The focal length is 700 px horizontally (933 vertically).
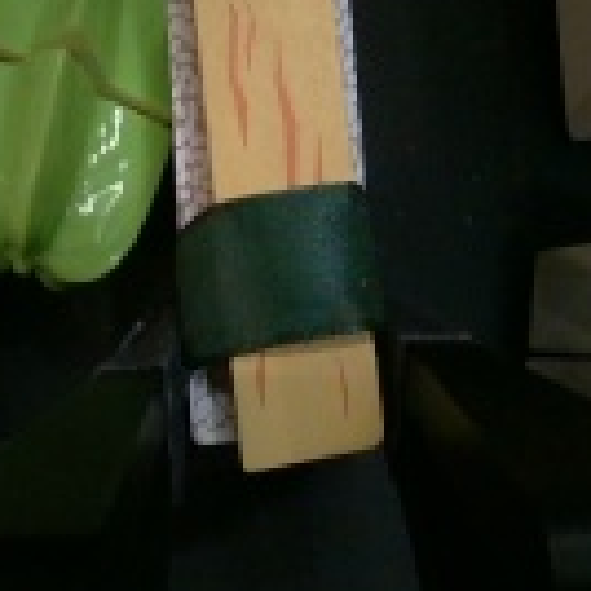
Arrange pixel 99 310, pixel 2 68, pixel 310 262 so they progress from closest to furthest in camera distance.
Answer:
1. pixel 310 262
2. pixel 2 68
3. pixel 99 310

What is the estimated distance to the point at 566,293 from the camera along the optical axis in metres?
0.173

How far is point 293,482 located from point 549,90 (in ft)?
0.360

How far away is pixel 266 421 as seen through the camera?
0.356ft

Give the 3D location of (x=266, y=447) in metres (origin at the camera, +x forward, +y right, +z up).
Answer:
(0.109, -0.005, -0.018)

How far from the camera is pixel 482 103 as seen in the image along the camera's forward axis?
0.636ft

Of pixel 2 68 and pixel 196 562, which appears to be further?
pixel 196 562

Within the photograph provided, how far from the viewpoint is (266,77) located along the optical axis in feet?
0.375

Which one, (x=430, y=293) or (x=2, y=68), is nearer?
(x=2, y=68)

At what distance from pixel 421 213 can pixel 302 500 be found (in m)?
0.064

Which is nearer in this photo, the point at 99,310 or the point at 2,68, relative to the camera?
the point at 2,68

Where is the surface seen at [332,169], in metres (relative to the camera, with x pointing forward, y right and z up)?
(0.113, 0.006, 0.015)

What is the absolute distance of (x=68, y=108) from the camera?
127 mm

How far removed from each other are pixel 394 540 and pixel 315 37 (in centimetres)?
10.4

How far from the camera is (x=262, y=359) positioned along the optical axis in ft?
0.356

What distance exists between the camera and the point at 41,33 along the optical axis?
0.129 meters

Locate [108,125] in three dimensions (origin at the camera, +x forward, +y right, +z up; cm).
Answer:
(13.3, -3.7, 2.5)

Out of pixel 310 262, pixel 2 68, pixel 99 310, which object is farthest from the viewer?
pixel 99 310

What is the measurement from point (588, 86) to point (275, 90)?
4.16 inches

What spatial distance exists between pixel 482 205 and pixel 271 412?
4.12 inches

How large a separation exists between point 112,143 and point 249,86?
3.4 centimetres

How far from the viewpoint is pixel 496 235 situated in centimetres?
19.2

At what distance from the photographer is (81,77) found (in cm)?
12.9
